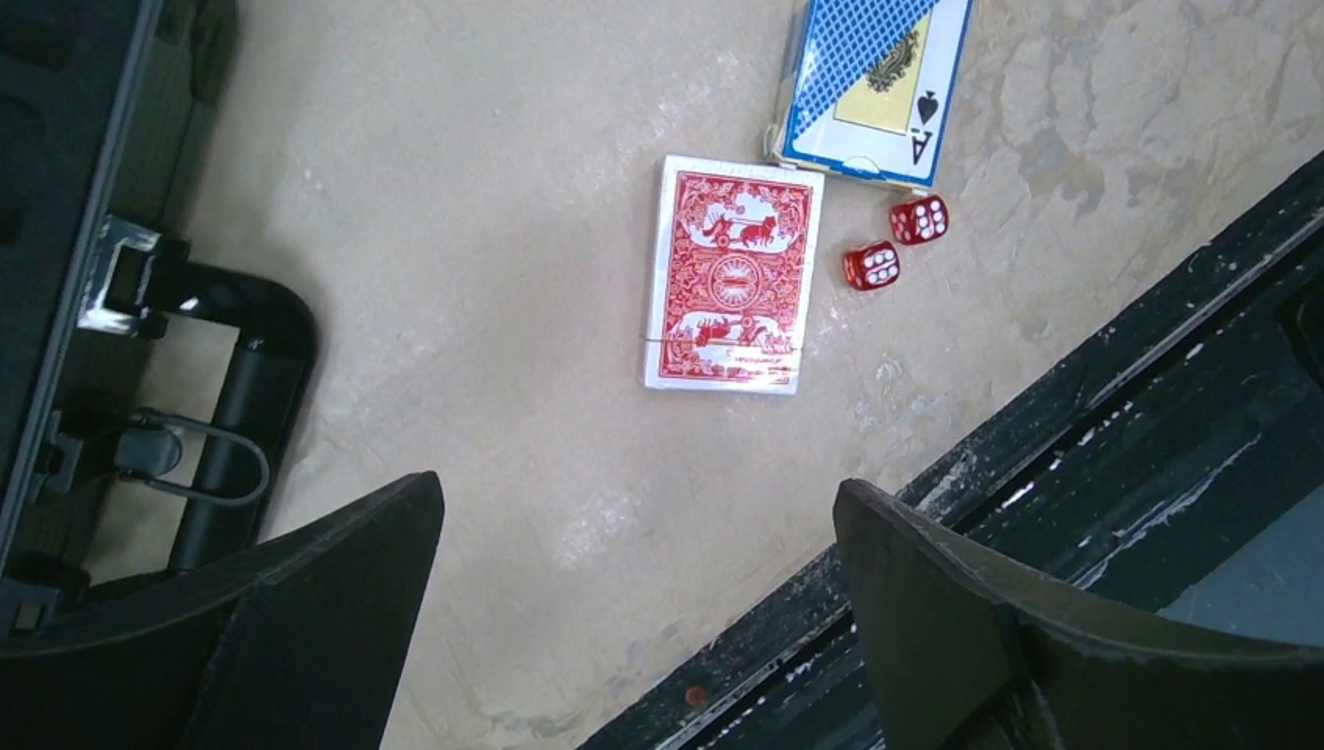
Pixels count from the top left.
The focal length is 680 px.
Input: How far should the jaws open to grab the red card deck? [centimeters] Reply in plain English.
Output: It's about 6.4 cm across.
